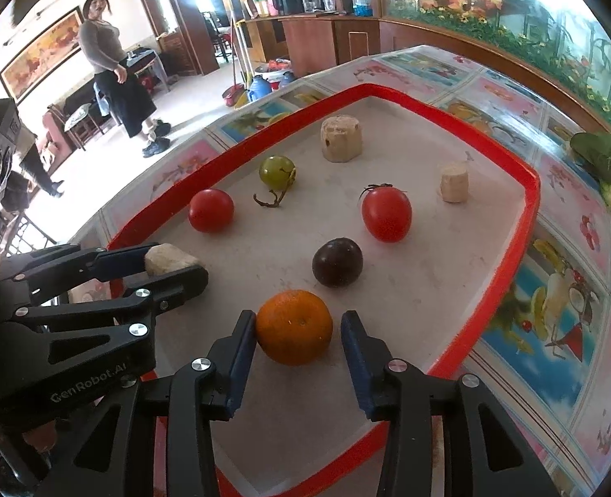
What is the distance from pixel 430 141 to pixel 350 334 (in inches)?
7.61

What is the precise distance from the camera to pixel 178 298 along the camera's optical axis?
4.39 inches

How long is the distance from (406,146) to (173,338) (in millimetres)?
231

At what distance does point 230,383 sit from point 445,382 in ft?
0.24

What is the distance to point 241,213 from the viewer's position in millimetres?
177

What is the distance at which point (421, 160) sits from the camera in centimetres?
18.6

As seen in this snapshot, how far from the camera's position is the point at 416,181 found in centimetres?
17.5

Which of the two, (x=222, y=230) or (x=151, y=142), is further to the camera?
(x=151, y=142)

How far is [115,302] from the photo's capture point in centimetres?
8.1

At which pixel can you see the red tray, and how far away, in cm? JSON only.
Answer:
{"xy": [500, 273], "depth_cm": 10.8}

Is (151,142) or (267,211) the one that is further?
(151,142)

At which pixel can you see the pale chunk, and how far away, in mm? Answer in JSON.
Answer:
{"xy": [166, 261], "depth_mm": 133}

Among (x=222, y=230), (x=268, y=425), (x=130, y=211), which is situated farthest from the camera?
(x=130, y=211)

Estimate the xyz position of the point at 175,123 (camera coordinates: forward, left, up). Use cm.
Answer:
(193.5, 120.6, 117.7)

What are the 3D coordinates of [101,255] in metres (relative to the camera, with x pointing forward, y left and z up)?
(0.116, 0.122, -0.004)

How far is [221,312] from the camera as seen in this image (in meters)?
0.14

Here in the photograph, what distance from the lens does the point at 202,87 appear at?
235.3 centimetres

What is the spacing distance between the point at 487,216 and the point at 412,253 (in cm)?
7.4

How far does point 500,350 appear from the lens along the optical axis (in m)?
0.11

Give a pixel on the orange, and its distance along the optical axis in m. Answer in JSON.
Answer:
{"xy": [294, 327], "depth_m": 0.103}
